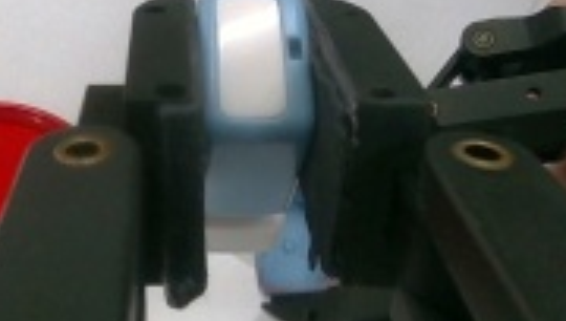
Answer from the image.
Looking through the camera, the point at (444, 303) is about 3 in away.
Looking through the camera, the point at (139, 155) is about 3 in away.
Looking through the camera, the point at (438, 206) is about 3 in away.
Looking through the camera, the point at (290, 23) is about 4 in away.
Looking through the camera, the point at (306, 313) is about 6 in away.
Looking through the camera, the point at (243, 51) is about 4 in away.
